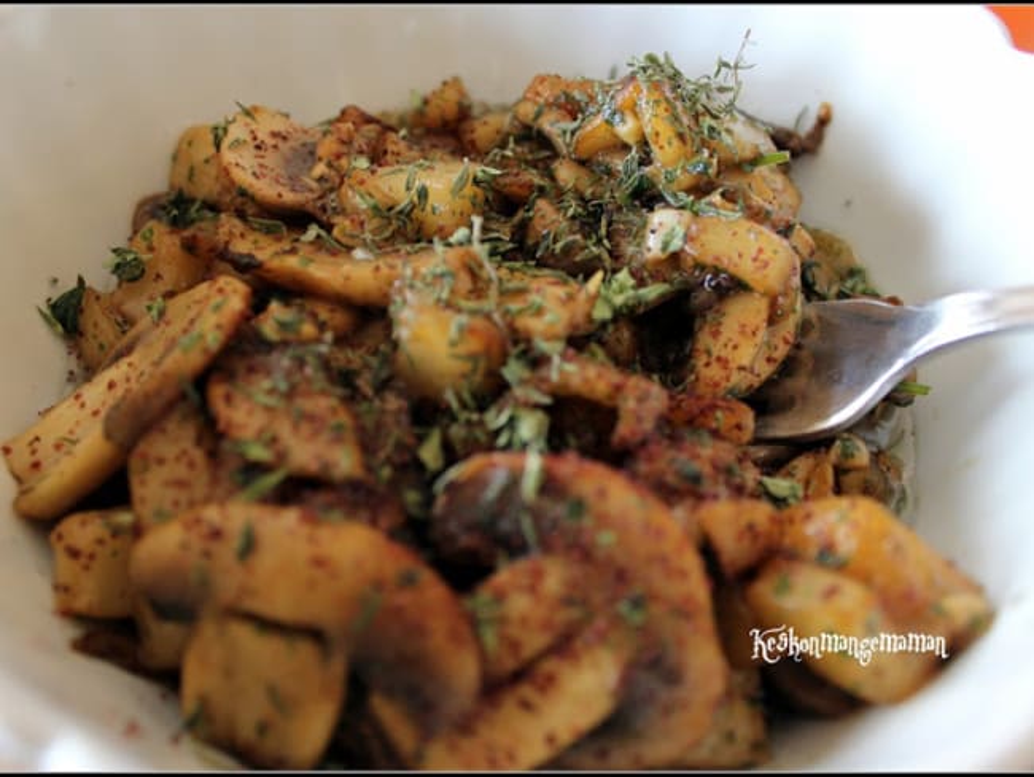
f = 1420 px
How wide should I open the fingers to get around the chopped green herb at pixel (625,296)?
=> approx. 0.006 m
What's your best estimate of how long the chopped green herb at pixel (625,296) is?
=> approx. 0.011 m
Of the chopped green herb at pixel (625,296) and the golden brown vegetable piece at pixel (322,596), which sits deeper in the scene?
=> the chopped green herb
